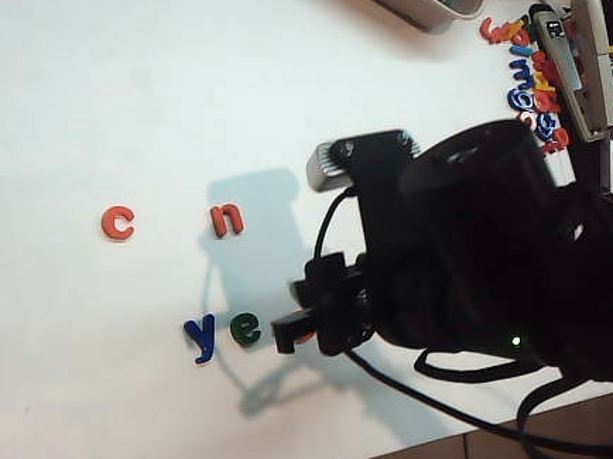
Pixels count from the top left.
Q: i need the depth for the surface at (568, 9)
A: 77.4 cm.
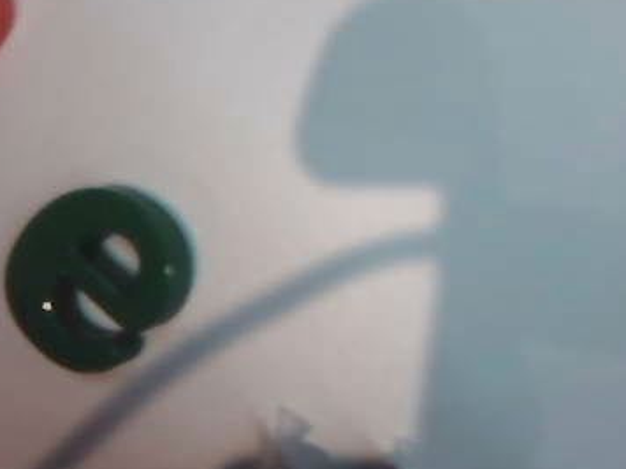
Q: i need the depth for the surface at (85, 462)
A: 11.8 cm.
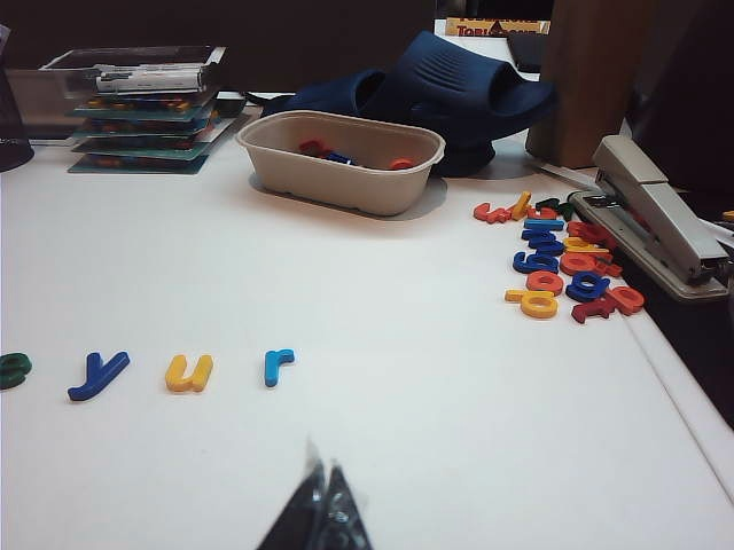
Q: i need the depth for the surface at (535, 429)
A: 26.9 cm.
